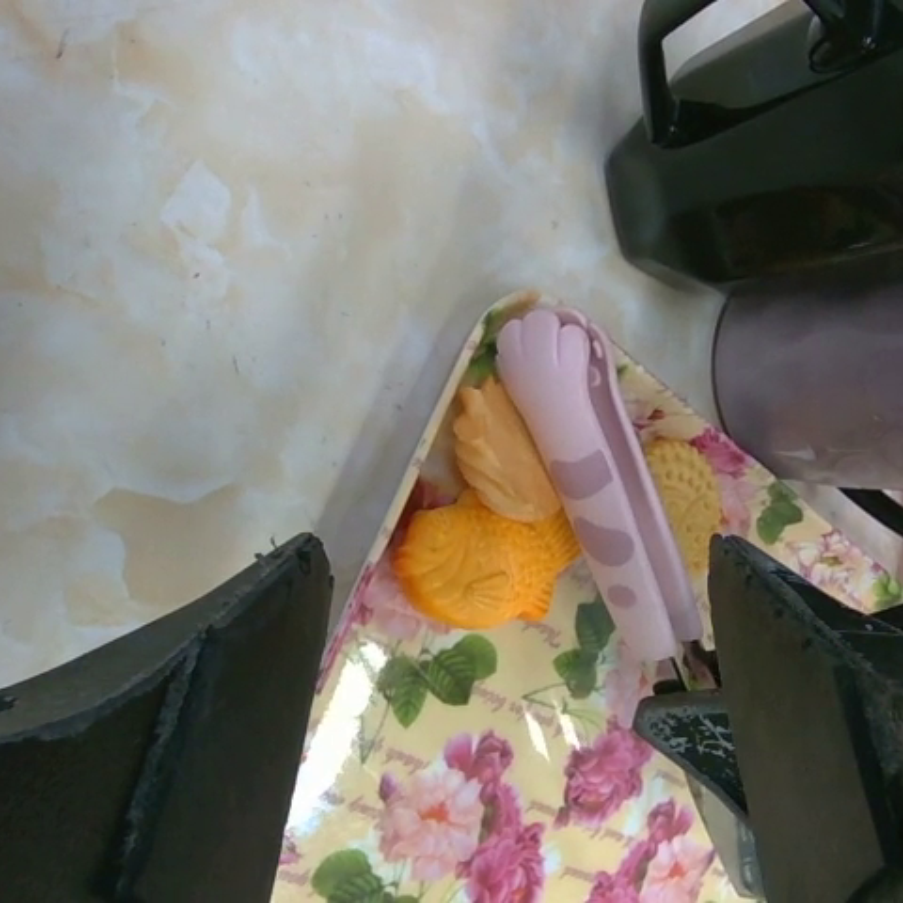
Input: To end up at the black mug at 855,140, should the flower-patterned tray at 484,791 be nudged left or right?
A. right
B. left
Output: A.
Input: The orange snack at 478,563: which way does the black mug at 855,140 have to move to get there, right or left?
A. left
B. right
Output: A.
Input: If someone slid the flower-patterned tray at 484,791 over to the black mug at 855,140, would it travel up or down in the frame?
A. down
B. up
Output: B.
